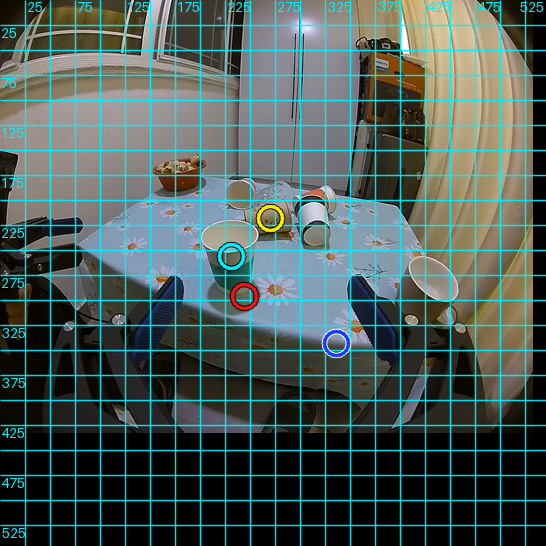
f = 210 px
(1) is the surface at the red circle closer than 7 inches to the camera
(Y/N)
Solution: N
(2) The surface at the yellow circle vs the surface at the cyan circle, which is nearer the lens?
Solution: The surface at the cyan circle is in front.
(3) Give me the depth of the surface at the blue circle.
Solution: The depth is 9 inches.
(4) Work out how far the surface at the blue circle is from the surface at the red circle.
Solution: My estimate is 6 inches.
